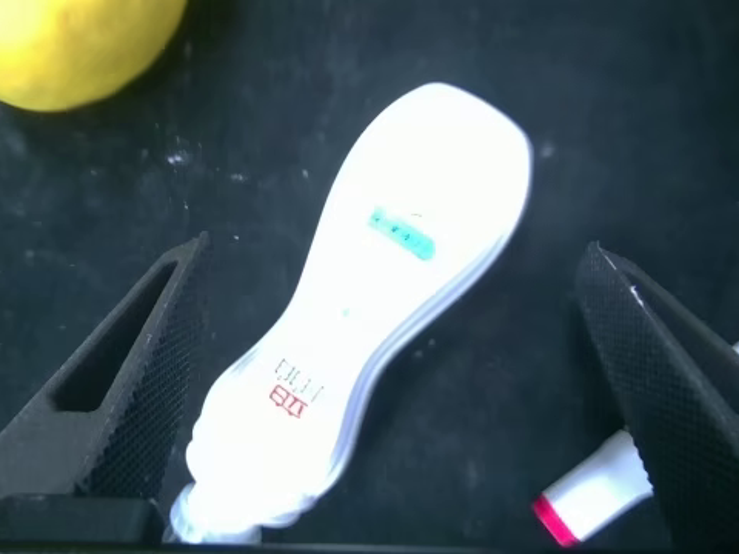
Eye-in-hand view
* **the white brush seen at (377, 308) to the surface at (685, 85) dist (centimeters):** 11.8
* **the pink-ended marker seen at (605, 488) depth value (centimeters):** 14.3
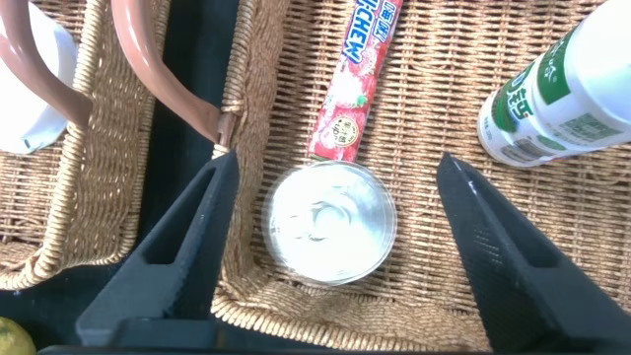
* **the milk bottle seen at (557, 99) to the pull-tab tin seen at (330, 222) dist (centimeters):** 11.5
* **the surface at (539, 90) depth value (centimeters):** 13.6
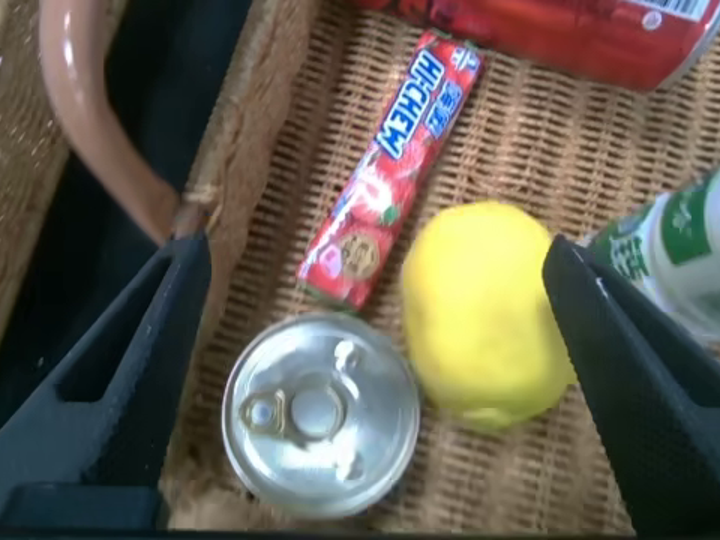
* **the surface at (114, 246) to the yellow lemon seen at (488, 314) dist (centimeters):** 16.3
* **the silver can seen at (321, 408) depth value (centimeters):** 16.5
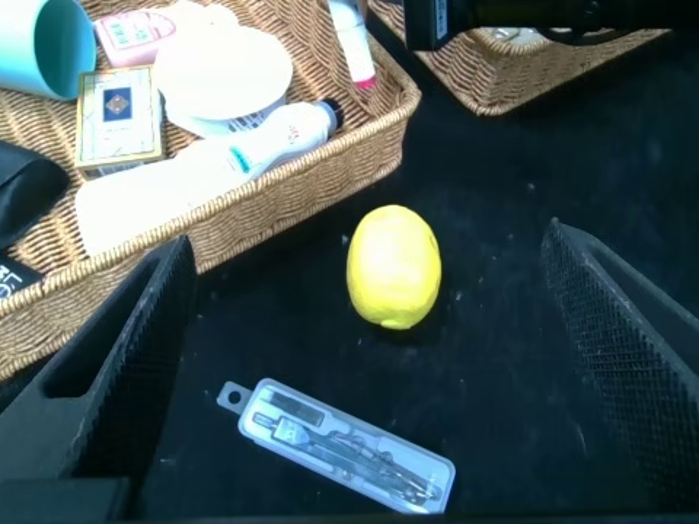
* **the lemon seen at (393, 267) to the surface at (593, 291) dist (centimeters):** 17.8
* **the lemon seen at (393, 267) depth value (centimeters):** 28.1
